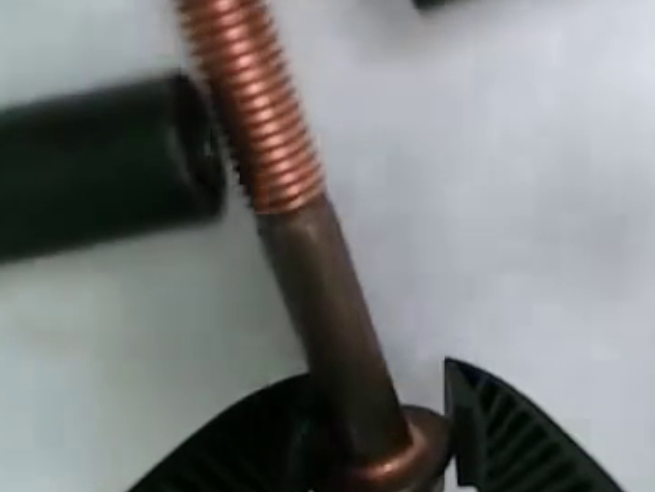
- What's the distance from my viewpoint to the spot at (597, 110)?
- 10.7 centimeters
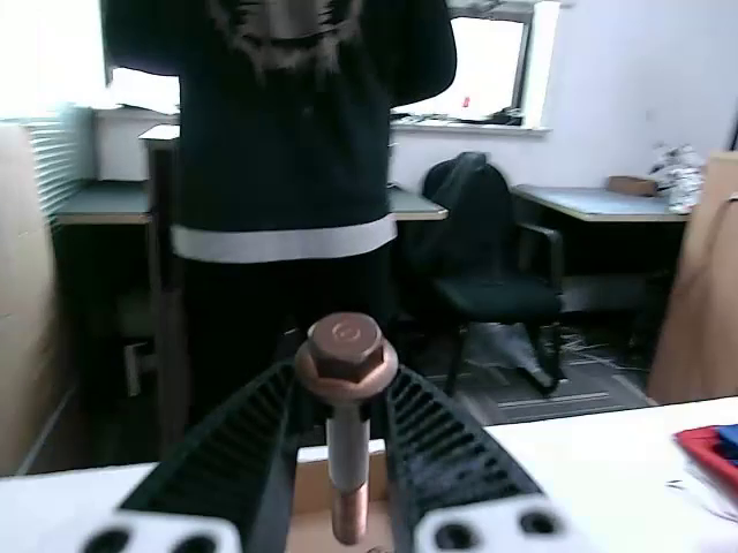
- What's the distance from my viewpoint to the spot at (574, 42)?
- 208.4 centimeters
